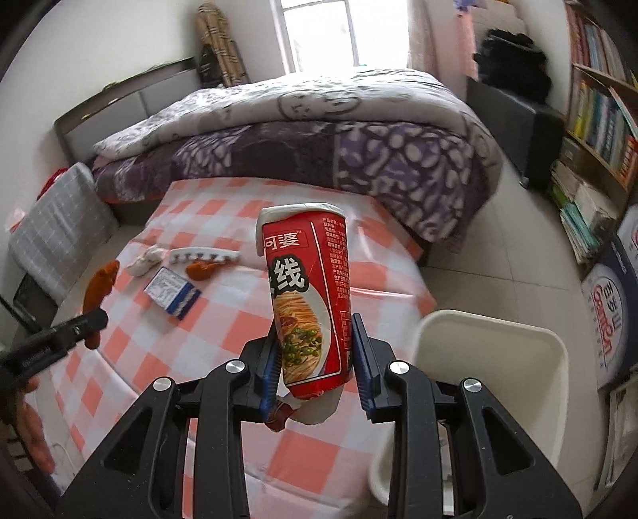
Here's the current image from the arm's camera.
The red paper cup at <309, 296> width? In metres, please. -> The red paper cup at <309, 296> measures 0.033 metres across.
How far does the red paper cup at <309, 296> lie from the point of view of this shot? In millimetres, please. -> The range from the camera to the red paper cup at <309, 296> is 96 millimetres.
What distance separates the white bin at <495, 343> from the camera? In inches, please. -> The camera sees the white bin at <495, 343> at a depth of 9.5 inches.
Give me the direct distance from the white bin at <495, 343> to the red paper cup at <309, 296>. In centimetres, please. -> The 3D distance between the white bin at <495, 343> and the red paper cup at <309, 296> comes to 28.4 centimetres.
